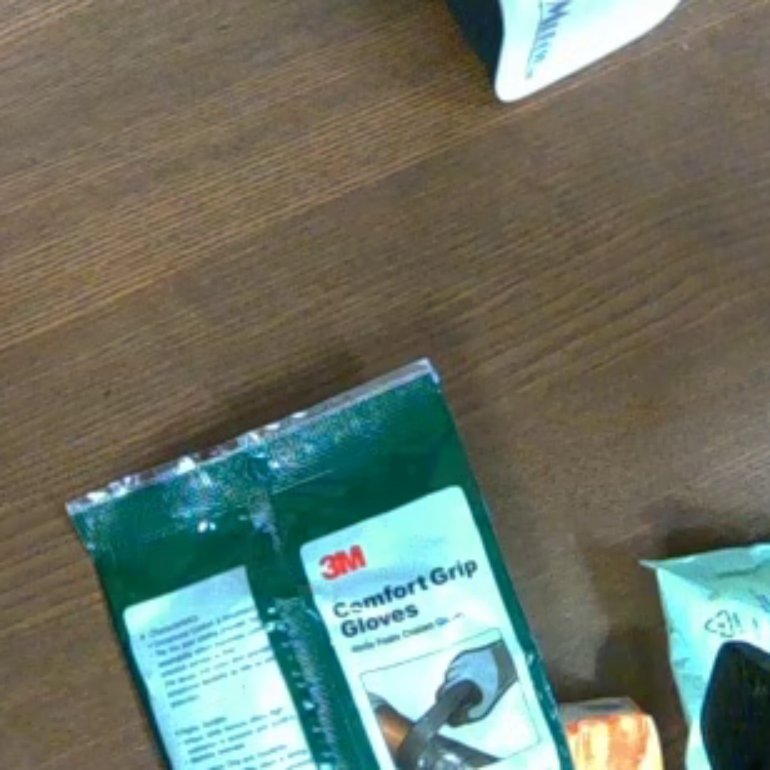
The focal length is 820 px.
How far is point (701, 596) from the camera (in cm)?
27.6
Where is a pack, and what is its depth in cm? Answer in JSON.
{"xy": [343, 688], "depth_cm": 27.1}
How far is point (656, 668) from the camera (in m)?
0.298
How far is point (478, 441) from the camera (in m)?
0.310
